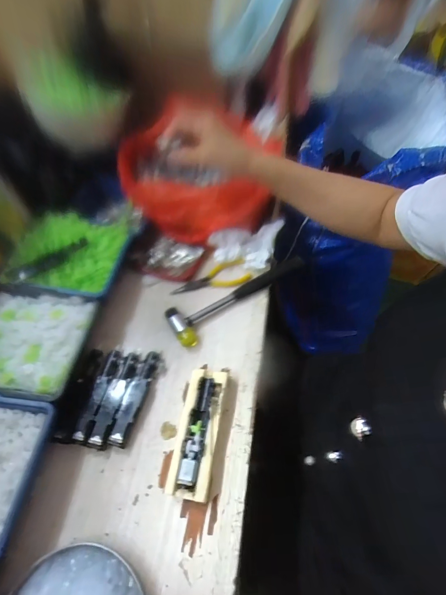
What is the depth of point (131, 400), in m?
0.384
